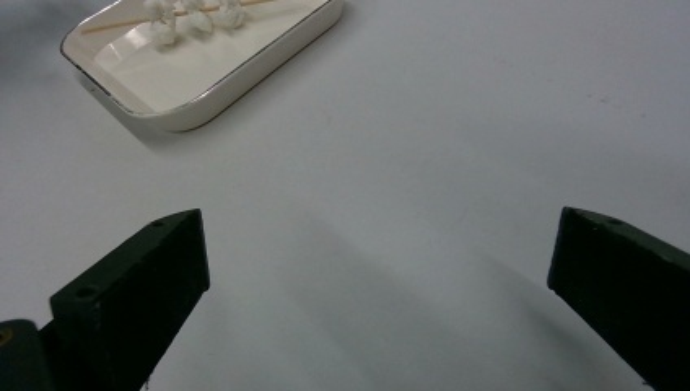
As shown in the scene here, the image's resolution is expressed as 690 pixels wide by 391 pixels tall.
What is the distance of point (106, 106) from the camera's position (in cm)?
20.8

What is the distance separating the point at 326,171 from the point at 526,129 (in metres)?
0.083

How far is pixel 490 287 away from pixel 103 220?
0.162m

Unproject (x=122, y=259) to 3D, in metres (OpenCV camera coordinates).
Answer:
(-0.042, 0.012, 0.066)

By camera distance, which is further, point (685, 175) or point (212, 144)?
point (212, 144)

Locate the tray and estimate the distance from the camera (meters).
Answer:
[202, 111], 0.173 meters

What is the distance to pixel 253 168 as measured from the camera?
0.519 feet

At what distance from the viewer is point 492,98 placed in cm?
15.6

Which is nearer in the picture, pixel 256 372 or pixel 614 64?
pixel 256 372

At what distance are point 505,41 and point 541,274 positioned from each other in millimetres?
122

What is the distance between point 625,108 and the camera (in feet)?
0.457

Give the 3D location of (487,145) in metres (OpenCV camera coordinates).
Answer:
(0.057, -0.020, 0.141)

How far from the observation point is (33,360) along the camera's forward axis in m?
0.048

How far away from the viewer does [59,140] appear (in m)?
0.198

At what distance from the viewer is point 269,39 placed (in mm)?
211

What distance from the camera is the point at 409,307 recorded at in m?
0.112

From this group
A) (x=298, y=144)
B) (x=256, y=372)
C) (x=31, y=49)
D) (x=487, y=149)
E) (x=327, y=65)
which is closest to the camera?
(x=256, y=372)

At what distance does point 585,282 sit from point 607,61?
127 mm
